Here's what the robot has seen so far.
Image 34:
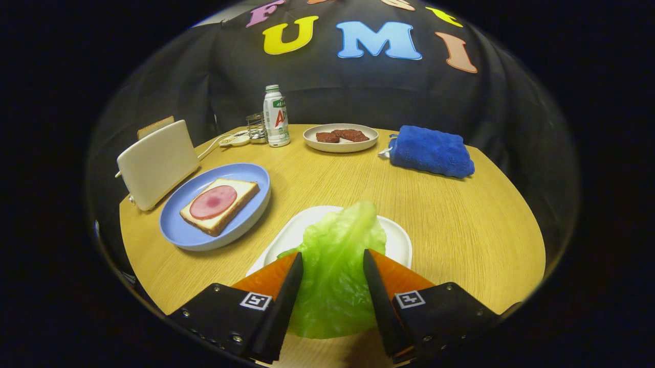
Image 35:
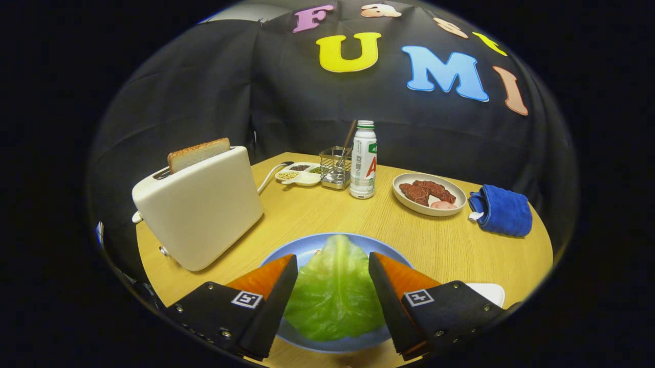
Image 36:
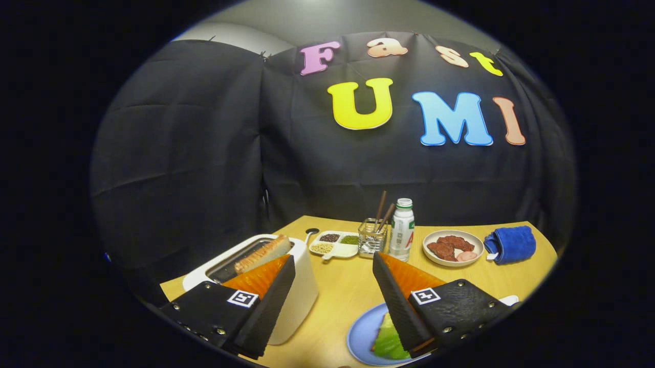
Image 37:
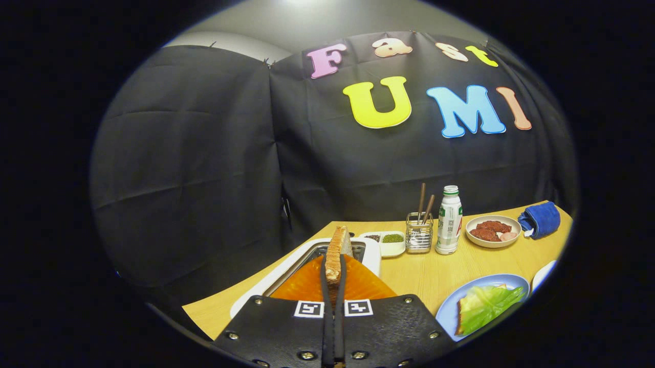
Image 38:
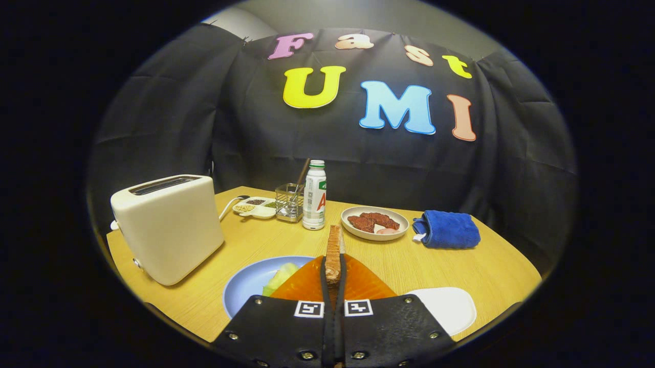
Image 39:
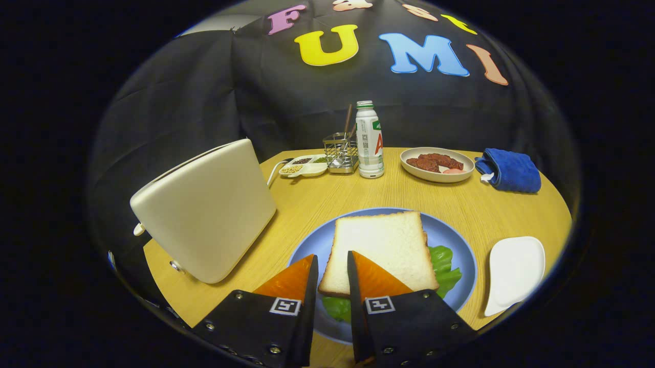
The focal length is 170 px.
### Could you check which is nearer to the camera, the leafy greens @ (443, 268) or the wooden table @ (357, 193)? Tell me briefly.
The leafy greens, I think.

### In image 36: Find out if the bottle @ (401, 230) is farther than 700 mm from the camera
No

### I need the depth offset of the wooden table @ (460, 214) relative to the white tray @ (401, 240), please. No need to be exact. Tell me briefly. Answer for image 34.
Estimated 37 mm.

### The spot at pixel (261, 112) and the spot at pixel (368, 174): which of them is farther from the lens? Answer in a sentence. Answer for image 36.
The spot at pixel (261, 112) is the more distant one.

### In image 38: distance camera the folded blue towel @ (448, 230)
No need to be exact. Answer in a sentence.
The folded blue towel @ (448, 230) sits about 351 mm away.

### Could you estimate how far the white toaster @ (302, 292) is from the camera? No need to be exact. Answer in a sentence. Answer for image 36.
The camera is 224 mm from the white toaster @ (302, 292).

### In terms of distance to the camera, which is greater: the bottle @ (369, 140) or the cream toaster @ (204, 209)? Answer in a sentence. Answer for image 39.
My answer is the bottle.

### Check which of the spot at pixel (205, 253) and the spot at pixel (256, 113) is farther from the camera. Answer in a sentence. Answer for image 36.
I'd go with the spot at pixel (256, 113).

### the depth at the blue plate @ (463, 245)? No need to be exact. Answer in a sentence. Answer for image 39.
The depth is 142 mm.

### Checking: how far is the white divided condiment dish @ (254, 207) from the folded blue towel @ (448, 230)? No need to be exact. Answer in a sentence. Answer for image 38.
It's about 577 mm.

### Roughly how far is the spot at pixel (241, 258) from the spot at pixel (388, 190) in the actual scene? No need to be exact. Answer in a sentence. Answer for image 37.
It's about 744 mm.

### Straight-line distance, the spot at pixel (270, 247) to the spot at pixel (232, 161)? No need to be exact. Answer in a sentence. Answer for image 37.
I get 519 mm.

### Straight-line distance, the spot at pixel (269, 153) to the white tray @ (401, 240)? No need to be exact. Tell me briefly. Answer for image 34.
Best guess: 385 mm.

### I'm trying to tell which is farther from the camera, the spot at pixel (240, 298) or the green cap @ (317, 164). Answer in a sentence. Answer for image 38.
The green cap @ (317, 164) lies farther out.

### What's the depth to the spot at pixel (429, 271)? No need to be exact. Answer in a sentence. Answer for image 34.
I'd estimate 136 mm.

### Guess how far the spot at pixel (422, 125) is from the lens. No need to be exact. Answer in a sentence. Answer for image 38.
That's 627 mm.

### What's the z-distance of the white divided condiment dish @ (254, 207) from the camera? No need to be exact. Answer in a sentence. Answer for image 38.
The camera is 499 mm from the white divided condiment dish @ (254, 207).

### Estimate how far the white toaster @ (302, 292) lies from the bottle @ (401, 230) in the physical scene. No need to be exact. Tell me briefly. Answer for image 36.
Straight line: 272 mm.

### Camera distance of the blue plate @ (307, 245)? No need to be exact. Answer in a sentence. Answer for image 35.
It's roughly 243 mm from the lens.

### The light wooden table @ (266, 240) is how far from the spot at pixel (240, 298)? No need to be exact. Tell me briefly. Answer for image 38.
Approximately 206 mm.

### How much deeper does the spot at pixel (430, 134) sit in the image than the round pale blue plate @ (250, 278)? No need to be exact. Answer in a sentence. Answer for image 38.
My estimate is 416 mm.

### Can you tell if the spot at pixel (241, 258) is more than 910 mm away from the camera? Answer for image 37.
No

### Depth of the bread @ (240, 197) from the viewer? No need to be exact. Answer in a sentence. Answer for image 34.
I'd estimate 217 mm.

